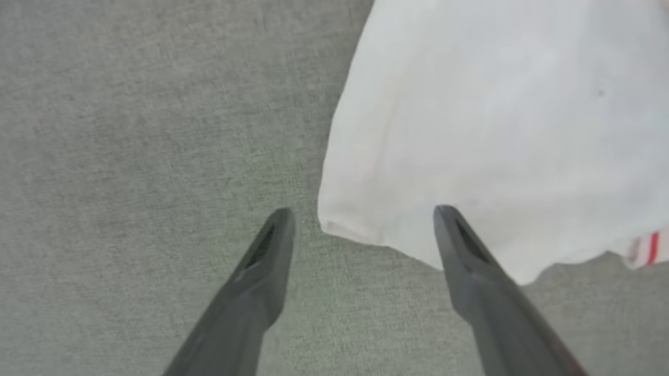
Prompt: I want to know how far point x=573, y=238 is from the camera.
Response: ~0.111 m

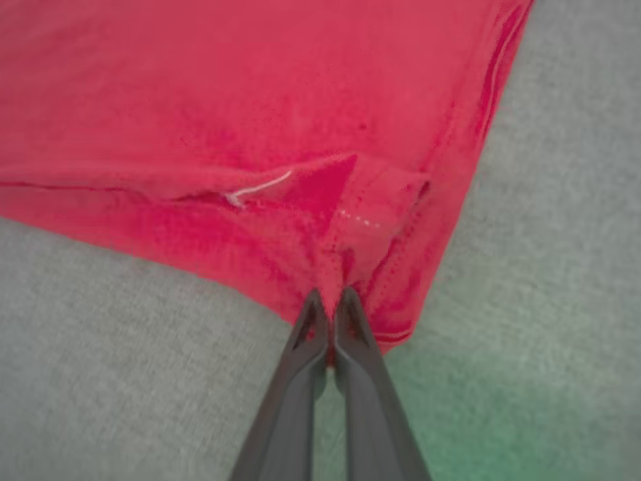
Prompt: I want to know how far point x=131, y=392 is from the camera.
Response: ~0.121 m

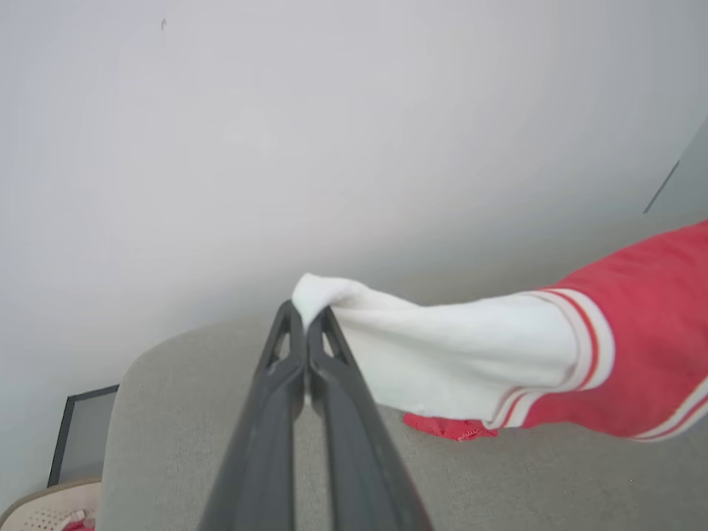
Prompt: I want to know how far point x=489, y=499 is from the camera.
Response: ~0.354 m

